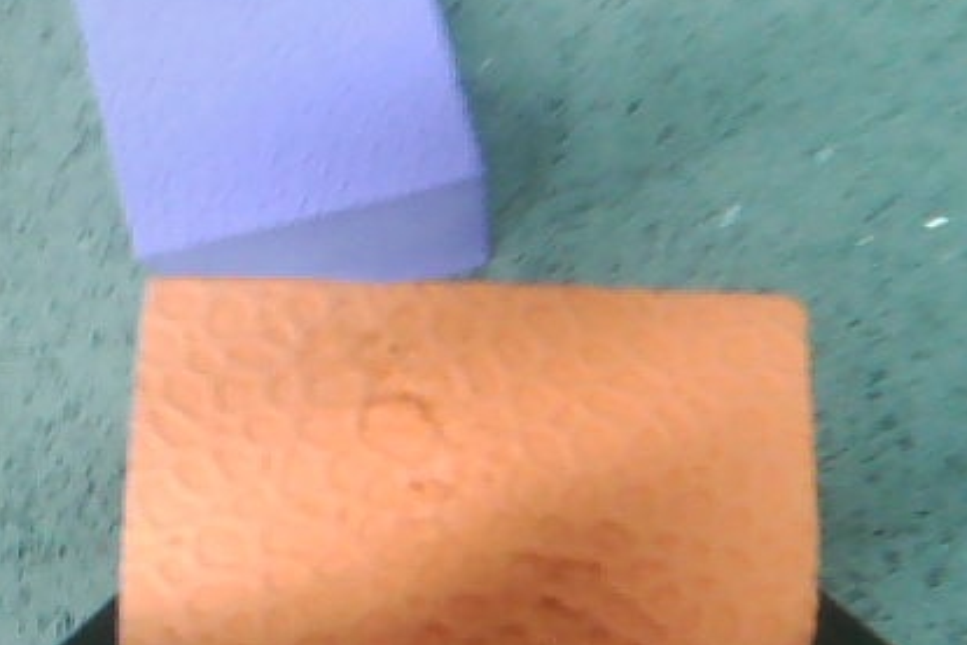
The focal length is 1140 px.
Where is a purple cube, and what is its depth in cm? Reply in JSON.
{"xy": [272, 68], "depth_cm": 19.4}
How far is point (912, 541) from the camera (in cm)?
23.6
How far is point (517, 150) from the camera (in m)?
0.25
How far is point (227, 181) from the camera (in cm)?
19.1
